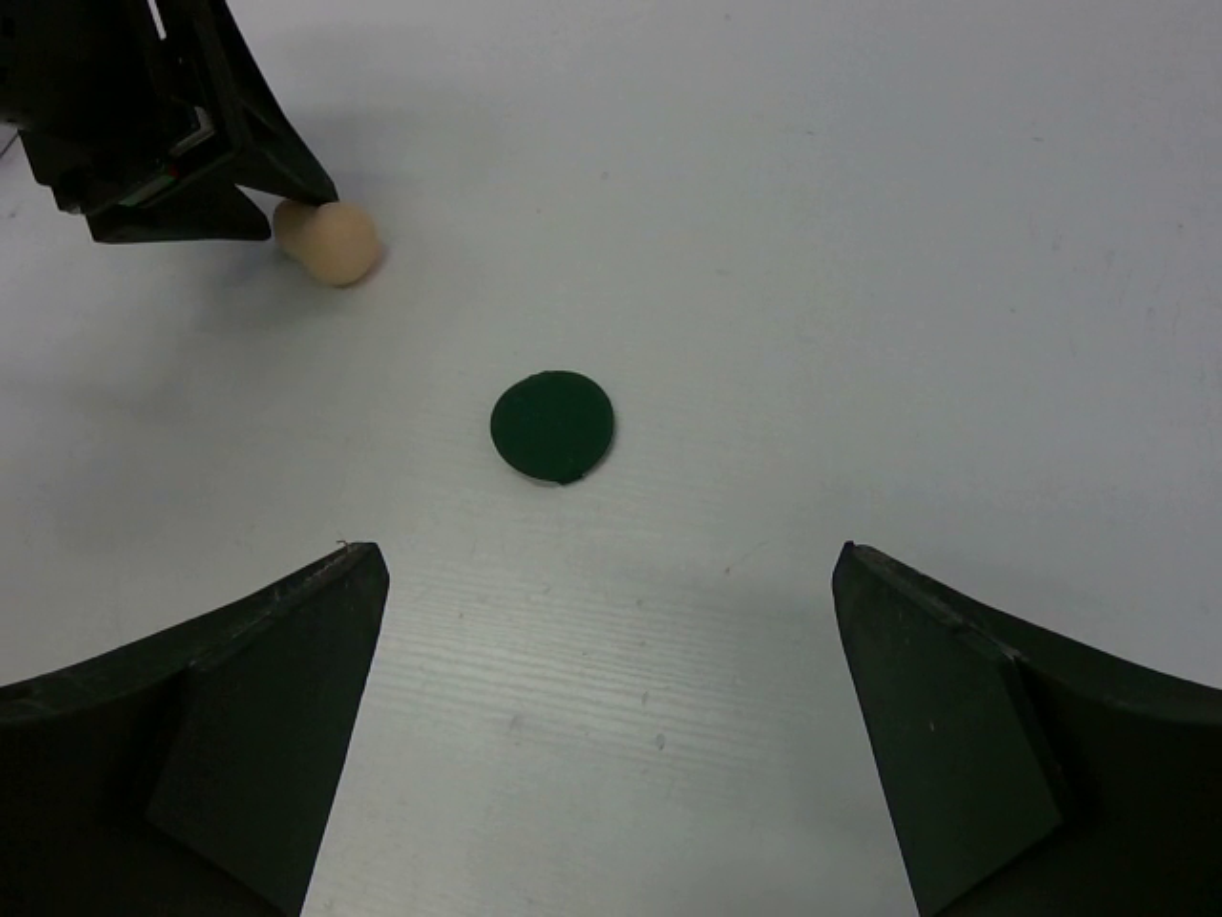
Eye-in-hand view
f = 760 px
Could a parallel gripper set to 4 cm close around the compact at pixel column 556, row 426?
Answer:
No.
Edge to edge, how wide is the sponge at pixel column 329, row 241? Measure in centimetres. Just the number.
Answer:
4.8
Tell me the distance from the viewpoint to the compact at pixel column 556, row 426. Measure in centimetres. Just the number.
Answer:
31.5
